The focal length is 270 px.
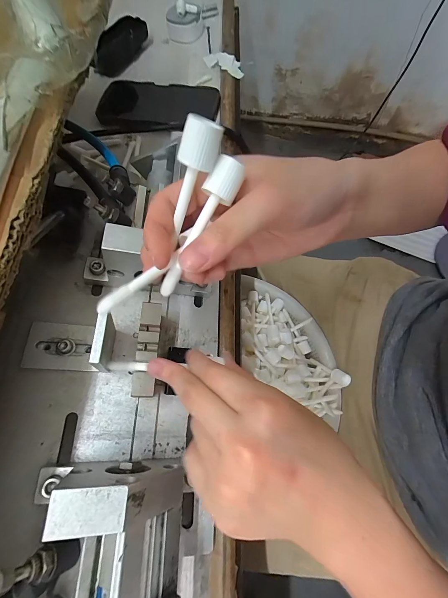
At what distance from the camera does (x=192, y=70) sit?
434 millimetres

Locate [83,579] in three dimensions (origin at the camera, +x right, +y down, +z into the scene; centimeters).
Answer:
(-6.8, 13.7, 13.2)

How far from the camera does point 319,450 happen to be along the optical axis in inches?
5.31

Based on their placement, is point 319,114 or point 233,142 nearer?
point 233,142

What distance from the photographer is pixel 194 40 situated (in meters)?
0.451

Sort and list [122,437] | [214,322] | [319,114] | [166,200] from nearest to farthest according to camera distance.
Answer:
[166,200]
[122,437]
[214,322]
[319,114]

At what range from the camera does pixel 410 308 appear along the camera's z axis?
347mm

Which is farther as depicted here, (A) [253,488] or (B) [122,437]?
(B) [122,437]

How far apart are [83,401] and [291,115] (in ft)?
4.967

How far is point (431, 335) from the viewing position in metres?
0.304

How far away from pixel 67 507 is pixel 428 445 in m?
0.317

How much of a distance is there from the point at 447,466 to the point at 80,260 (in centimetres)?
38.9

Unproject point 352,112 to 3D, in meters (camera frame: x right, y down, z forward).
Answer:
(0.552, -0.802, 1.171)

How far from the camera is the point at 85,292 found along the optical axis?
0.234 metres

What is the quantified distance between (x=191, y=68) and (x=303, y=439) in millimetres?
541

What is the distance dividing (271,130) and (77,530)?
1627 millimetres

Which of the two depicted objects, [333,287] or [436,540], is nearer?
[436,540]

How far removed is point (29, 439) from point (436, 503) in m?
0.379

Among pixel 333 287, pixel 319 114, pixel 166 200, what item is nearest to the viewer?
pixel 166 200

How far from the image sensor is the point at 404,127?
116.4 cm

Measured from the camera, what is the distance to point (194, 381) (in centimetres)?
16.4

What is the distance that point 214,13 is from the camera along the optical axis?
0.466 m

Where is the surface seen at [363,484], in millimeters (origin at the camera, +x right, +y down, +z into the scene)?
(74, 98, 143)
